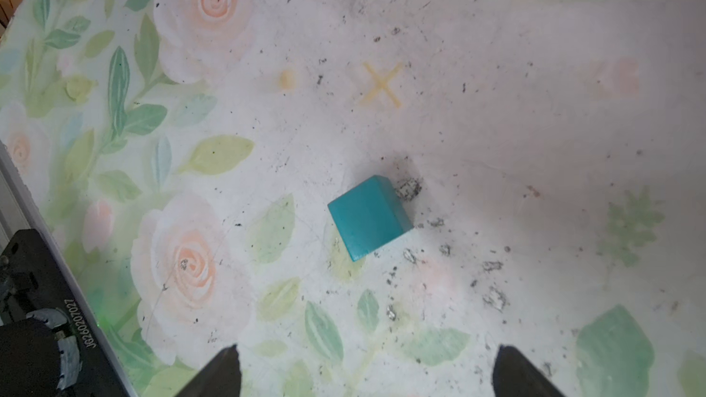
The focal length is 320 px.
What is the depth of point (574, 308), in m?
0.15
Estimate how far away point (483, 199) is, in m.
0.17
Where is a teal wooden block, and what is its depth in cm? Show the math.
Position in the image: (368, 212)
Edges: (353, 188), (384, 244)
Size in pixels = √((384 - 353)² + (244 - 188)²) = 64 px
Real size ≈ 3.0 cm
Depth = focal length · real size / size in pixels = 320 · 3.0 / 64 = 15.0 cm
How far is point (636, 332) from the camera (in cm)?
14.6
